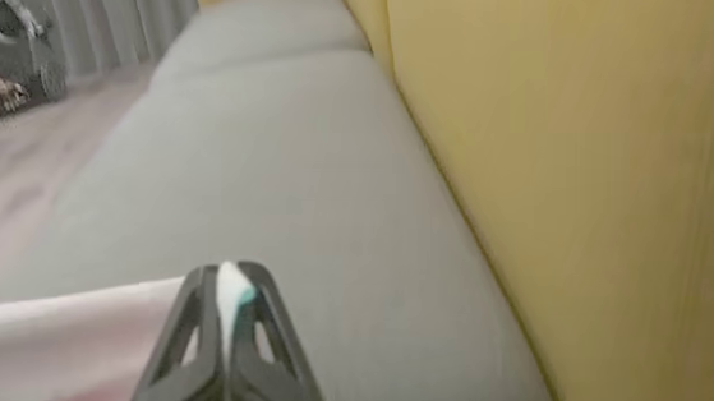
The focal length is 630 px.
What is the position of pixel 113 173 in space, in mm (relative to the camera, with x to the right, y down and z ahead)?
(-360, -43, 889)

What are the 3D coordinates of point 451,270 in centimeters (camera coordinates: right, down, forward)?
(8.3, 6.4, 60.2)

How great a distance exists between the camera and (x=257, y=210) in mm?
708

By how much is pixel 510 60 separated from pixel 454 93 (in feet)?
0.765

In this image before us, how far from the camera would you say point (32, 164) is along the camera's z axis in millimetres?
2175

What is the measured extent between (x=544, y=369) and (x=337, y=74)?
2.591 ft

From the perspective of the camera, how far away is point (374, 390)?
475 millimetres

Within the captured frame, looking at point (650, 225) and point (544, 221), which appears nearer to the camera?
point (650, 225)

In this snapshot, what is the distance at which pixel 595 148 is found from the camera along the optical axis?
44.1 centimetres

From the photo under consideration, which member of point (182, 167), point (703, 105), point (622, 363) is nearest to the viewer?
point (703, 105)

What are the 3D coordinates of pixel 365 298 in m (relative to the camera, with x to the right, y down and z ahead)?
(0.006, 0.085, 0.554)

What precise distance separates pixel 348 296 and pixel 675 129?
278mm

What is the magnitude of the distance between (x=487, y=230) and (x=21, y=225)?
4.843 feet

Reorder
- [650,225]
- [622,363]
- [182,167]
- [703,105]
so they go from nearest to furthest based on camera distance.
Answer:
[703,105] → [650,225] → [622,363] → [182,167]

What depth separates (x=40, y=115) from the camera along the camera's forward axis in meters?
2.826

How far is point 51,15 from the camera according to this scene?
131.99 inches

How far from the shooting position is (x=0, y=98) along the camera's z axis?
288.7cm

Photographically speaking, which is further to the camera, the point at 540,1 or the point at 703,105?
the point at 540,1

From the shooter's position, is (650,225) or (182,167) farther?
(182,167)

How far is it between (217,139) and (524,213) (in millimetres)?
524

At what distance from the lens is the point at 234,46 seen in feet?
5.434

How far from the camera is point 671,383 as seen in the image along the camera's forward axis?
1.400 feet

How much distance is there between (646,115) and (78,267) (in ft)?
1.753
